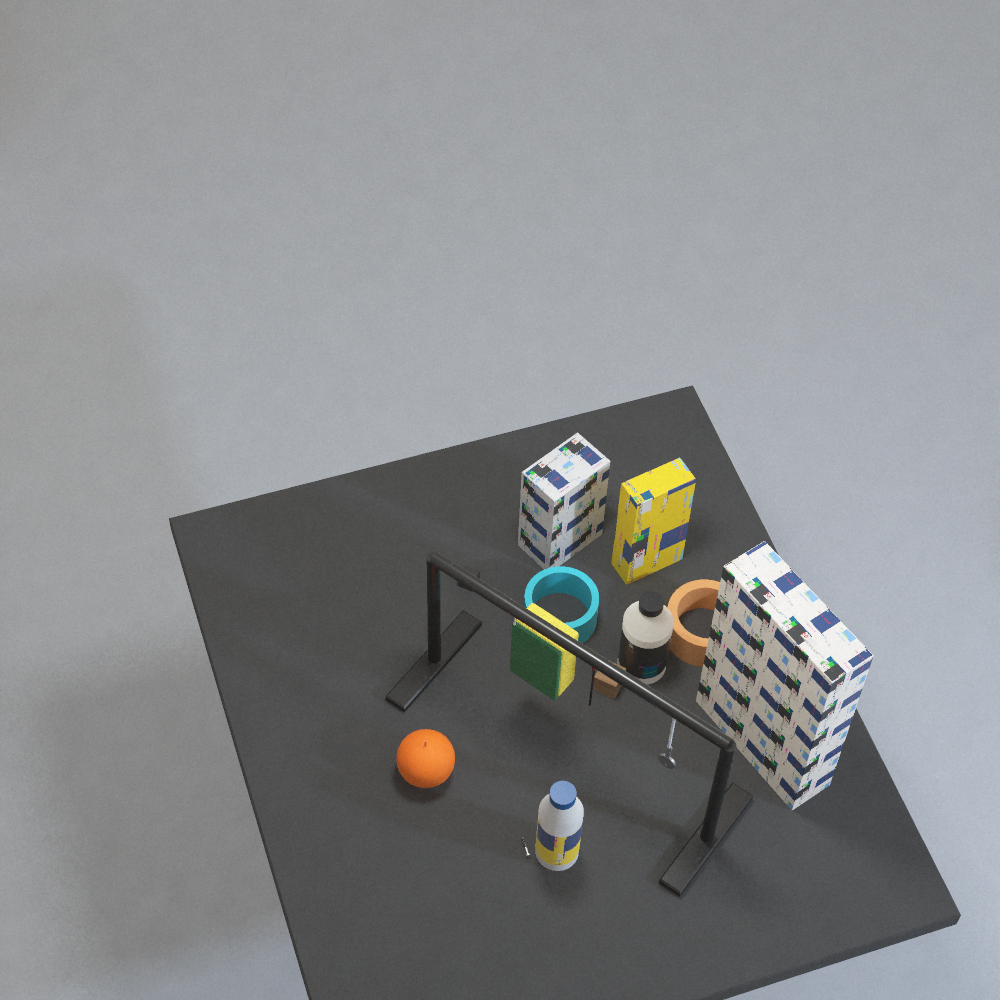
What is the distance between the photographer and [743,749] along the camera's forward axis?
2.398 metres

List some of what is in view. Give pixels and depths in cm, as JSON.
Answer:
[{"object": "bottle", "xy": [646, 638], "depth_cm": 237.9}, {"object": "box", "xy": [563, 502], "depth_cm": 244.6}]

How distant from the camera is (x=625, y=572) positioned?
253.4cm

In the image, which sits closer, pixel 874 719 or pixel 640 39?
pixel 874 719

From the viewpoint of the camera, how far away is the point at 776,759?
7.650ft

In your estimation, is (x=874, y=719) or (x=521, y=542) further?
(x=874, y=719)

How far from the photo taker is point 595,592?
97.83 inches

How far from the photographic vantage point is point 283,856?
2315mm

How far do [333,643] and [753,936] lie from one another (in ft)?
2.090

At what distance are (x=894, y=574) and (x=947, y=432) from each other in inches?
13.56

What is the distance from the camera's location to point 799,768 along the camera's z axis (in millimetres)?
2290

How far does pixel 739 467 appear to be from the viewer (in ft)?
11.688

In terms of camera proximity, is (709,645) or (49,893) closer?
(709,645)

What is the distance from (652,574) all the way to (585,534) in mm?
102

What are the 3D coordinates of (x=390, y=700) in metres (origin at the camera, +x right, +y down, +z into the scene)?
(-0.136, 0.248, 2.432)

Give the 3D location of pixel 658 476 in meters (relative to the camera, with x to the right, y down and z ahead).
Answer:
(0.196, -0.029, 2.431)

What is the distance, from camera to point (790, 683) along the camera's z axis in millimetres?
2205

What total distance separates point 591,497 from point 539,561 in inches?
4.81
